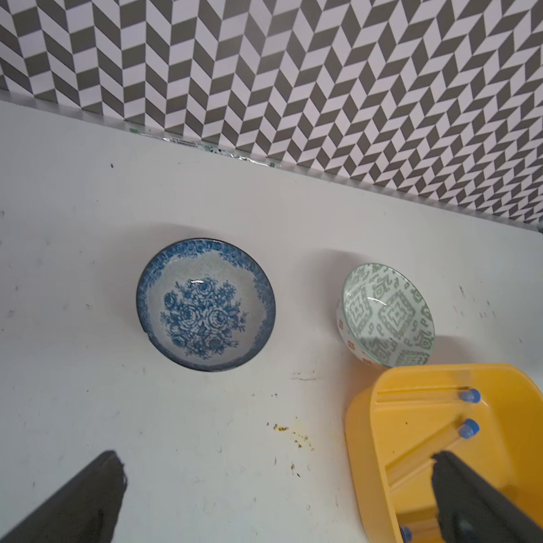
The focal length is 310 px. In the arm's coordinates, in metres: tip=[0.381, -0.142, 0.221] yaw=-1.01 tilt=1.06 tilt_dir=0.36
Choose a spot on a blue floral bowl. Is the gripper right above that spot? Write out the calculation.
Blue floral bowl: pixel (205, 302)
Going straight down, the gripper lands at: (173, 477)
Gap right in the image ≈ 0.010 m
Gap up in the image ≈ 0.141 m
Image right, in the arm's axes = (cos(yaw), sin(yaw)) = (cos(-1.01), sin(-1.01)) = (0.532, -0.847)
Image up, in the arm's axes = (-sin(yaw), cos(yaw)) = (0.847, 0.532)
Move = gap right · image right + gap up · image up = 0.010 · (0.532, -0.847) + 0.141 · (0.847, 0.532) = (0.125, 0.067) m
New position = tip + move = (0.381, -0.142) + (0.125, 0.067) = (0.506, -0.075) m
Distance to move = √(0.125² + 0.067²) = 0.142 m
Lined up (within 0.02 m)? 0.142 ≥ 0.02, so no
